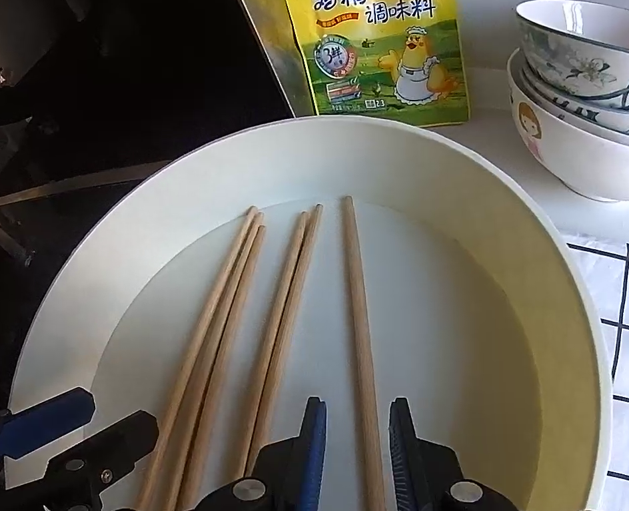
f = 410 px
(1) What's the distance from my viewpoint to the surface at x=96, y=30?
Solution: Roughly 0.272 m.
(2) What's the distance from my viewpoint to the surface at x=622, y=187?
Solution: Roughly 0.181 m.
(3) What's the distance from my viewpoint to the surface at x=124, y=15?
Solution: Roughly 0.254 m.
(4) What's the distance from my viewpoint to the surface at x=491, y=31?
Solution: Roughly 0.257 m.
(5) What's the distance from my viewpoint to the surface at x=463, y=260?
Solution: Roughly 0.202 m.
